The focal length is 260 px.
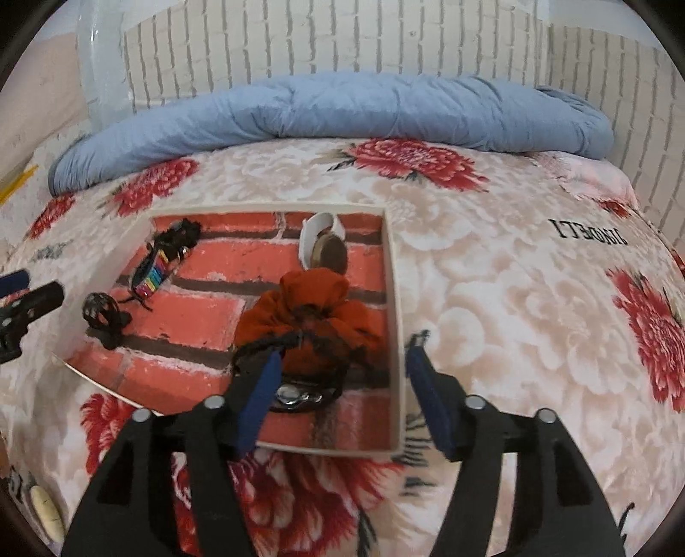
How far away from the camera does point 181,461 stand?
12.5 cm

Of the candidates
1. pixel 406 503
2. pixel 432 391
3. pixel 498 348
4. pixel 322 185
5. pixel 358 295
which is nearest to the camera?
pixel 432 391

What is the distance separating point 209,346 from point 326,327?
0.107 meters

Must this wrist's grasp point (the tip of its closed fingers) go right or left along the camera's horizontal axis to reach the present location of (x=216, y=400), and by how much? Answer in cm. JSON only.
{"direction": "left", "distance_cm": 4.2}

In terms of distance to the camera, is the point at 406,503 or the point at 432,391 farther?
the point at 406,503

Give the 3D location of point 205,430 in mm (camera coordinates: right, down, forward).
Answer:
(-40, 43, 59)

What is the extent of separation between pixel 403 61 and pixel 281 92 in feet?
1.814

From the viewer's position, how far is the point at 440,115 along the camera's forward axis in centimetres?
49.5

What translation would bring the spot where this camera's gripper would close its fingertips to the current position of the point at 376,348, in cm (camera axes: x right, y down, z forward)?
(2.3, 1.3, 5.9)

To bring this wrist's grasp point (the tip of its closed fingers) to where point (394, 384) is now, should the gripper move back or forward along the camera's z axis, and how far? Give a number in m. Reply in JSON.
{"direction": "forward", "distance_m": 0.032}

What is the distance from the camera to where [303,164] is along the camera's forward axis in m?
0.436

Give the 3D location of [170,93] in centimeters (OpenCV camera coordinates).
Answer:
(-71.5, -77.5, 70.0)

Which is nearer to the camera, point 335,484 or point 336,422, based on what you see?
point 335,484

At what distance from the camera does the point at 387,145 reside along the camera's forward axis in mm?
516

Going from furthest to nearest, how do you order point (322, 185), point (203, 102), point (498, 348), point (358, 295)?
point (203, 102) > point (322, 185) > point (358, 295) > point (498, 348)

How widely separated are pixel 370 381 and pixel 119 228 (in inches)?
18.13

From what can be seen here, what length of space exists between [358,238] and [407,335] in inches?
5.02

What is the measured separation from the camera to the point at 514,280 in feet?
0.762

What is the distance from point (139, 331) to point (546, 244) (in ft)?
1.616

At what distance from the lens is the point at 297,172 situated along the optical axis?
16.31 inches

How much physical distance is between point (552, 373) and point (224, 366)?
27.1cm

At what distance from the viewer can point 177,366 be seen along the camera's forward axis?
0.177 metres

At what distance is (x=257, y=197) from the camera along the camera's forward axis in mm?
347

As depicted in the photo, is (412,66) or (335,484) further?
(412,66)

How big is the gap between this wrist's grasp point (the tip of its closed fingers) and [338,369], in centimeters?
3.7

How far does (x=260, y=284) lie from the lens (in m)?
0.240

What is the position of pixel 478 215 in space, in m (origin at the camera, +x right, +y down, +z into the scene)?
(0.182, -0.089, 0.315)
